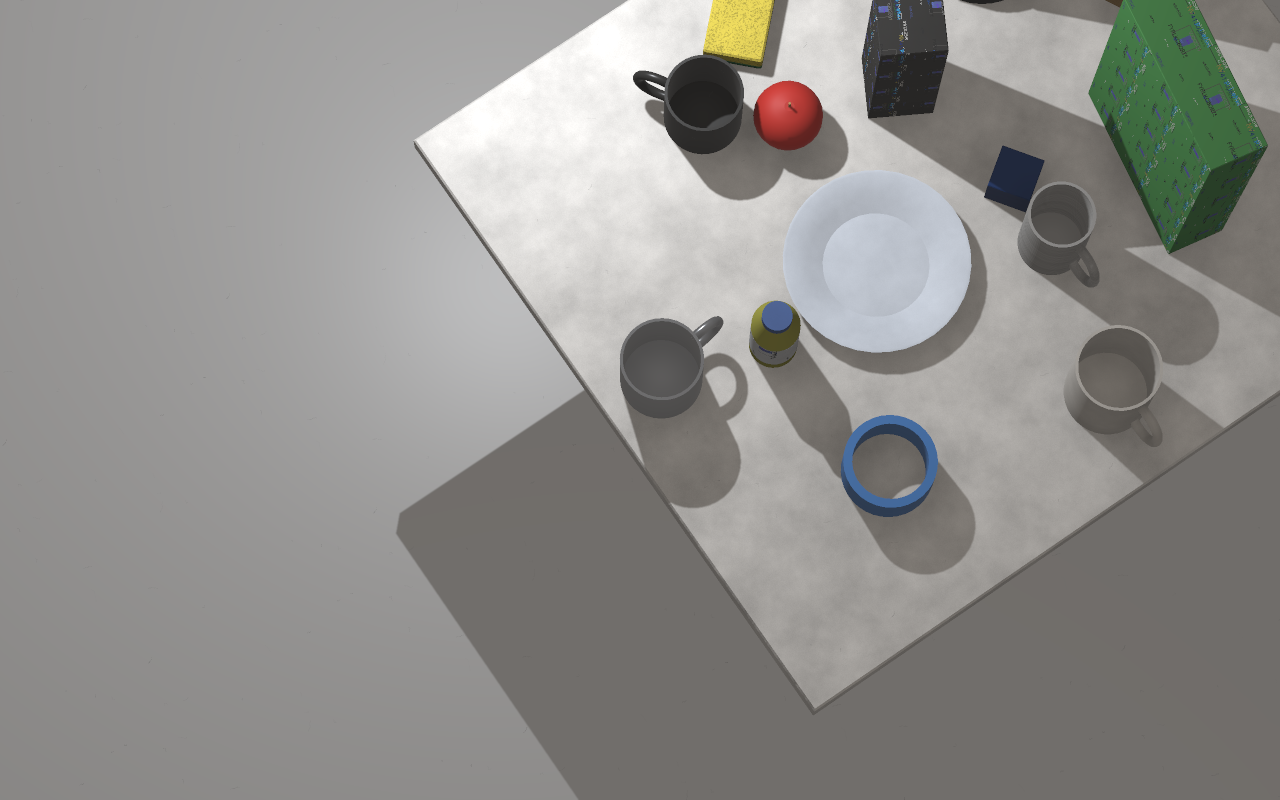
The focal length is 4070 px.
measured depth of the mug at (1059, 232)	14 feet
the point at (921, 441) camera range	13 feet
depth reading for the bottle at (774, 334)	13 feet
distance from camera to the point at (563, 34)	16 feet
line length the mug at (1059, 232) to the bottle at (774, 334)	1 foot
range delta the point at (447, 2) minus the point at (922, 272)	2 feet
